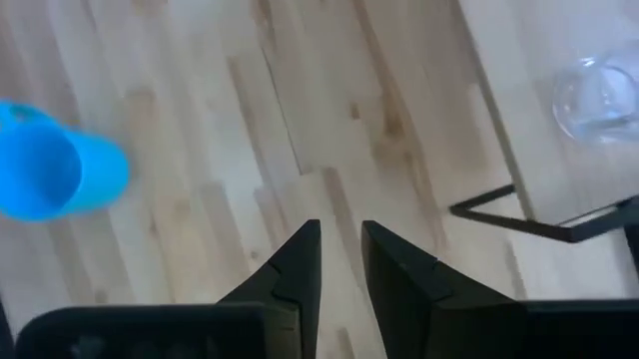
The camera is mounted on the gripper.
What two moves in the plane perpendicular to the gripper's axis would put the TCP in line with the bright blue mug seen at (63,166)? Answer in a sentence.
The alignment correction needed for the bright blue mug seen at (63,166) in the gripper frame is 11.3 inches to the left and 2.1 inches down.
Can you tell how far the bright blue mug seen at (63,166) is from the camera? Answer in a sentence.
Along the camera's viewing axis, the bright blue mug seen at (63,166) is 13.7 inches out.
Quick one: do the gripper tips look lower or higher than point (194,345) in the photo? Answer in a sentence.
The gripper tips are higher in the photo.
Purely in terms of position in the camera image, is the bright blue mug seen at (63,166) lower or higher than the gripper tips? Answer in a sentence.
In the camera image, the bright blue mug seen at (63,166) appears higher than the gripper tips.
